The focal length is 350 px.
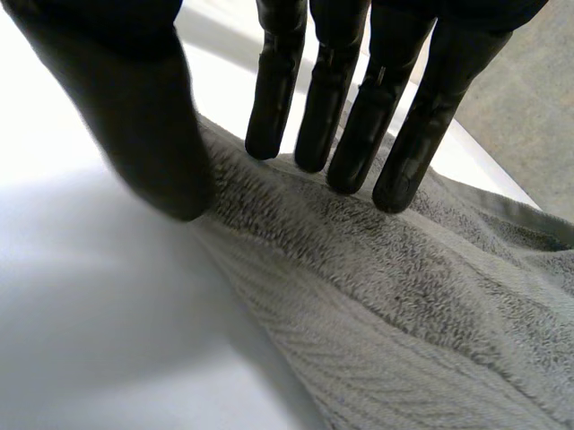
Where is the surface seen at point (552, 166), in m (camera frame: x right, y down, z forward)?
(0.452, -0.077, 0.587)

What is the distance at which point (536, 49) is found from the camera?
633 mm

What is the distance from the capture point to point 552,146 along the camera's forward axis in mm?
591

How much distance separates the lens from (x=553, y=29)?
616 millimetres

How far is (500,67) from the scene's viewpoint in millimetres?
683

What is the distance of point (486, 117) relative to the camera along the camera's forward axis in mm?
690

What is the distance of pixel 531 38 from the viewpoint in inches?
25.31

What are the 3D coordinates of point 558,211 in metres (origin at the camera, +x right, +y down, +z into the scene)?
(0.449, 0.000, 0.572)

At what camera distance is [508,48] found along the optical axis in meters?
0.674

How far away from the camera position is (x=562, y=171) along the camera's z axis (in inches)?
22.67

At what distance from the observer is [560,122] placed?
0.588 metres
